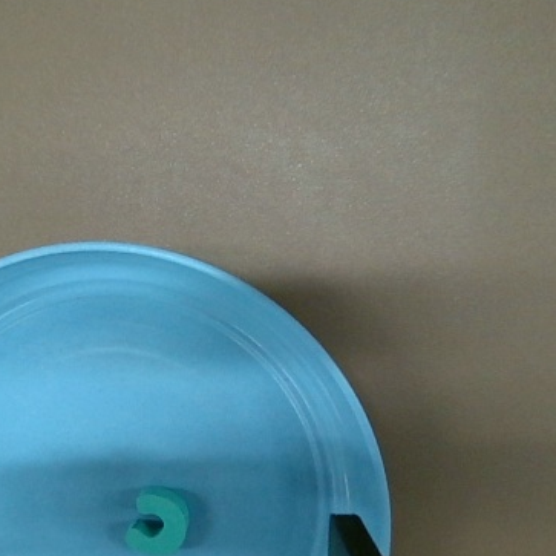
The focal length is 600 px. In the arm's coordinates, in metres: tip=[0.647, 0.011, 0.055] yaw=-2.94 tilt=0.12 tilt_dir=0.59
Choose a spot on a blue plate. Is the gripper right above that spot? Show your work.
Blue plate: at (71, 379)
Spot straight below the gripper: (183, 445)
Error right in the picture ≈ -0.043 m
Error up in the picture ≈ 0.025 m
Picture right, in the arm's axes = (cos(yaw), sin(yaw)) = (cos(-2.94), sin(-2.94)) = (-0.980, -0.200)
Picture up, in the arm's axes = (-sin(yaw), cos(yaw)) = (0.200, -0.980)
Move = error right × picture right + error up × picture up = -0.043 × (-0.980, -0.200) + 0.025 × (0.200, -0.980) = (0.047, -0.016) m
Goal = tip + move = (0.647, 0.011) + (0.047, -0.016) = (0.694, -0.005) m
Distance to move = √(0.047² + (-0.016)²) = 0.050 m
Lined up (within 0.02 m)? 0.050 ≥ 0.02, so no
